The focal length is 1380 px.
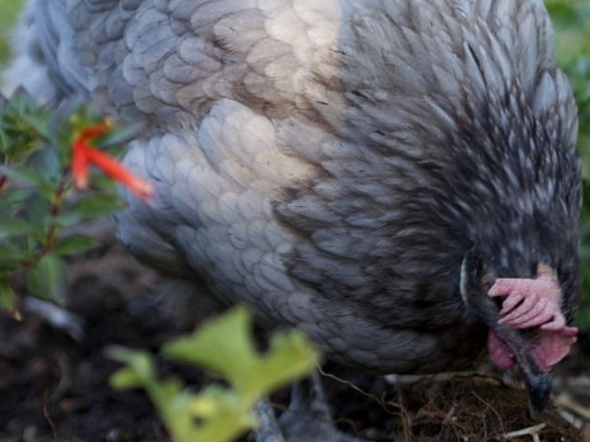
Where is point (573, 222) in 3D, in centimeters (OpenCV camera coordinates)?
(57, 0, 287)

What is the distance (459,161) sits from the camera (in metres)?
2.87

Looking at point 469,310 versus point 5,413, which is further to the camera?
point 5,413

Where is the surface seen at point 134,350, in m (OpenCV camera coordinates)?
(-0.44, 0.35, 3.78)

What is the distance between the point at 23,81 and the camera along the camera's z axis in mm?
3872

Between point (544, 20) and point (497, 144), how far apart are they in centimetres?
43

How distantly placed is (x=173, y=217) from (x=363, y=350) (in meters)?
0.50

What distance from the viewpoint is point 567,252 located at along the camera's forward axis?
9.23 ft

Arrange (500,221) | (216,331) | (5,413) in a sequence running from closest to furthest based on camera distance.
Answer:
(216,331) < (500,221) < (5,413)

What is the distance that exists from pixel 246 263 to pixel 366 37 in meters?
0.54

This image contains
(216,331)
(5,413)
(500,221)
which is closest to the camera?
(216,331)

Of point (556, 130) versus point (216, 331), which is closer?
point (216, 331)

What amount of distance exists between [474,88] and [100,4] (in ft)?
3.16

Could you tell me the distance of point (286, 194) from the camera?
113 inches

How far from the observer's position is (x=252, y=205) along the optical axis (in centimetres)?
290

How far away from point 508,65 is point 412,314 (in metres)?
0.56

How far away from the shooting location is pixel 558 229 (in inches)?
110

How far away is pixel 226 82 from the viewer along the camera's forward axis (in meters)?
2.97

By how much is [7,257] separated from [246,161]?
0.89m

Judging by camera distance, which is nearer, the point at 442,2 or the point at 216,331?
the point at 216,331

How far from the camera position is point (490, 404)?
9.55 ft

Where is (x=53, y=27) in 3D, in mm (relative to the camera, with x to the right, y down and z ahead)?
(-631, -506, 3563)

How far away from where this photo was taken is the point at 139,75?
3.13 m
